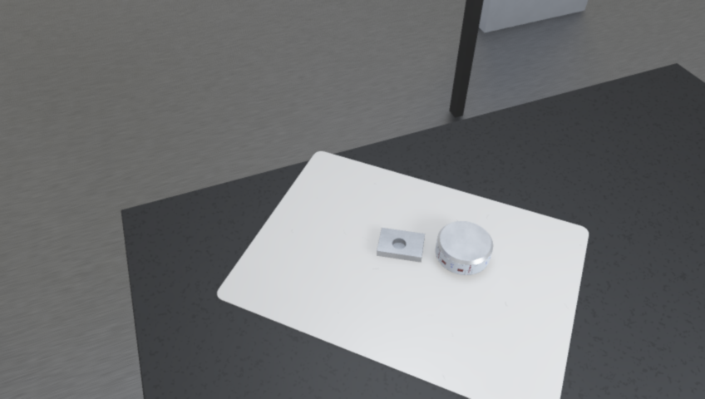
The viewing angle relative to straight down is 43°.
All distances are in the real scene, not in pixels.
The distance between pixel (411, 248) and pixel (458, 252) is 3 inches.
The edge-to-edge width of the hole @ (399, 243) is 1 inch.
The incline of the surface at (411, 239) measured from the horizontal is 1°.
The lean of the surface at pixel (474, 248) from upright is 90°.
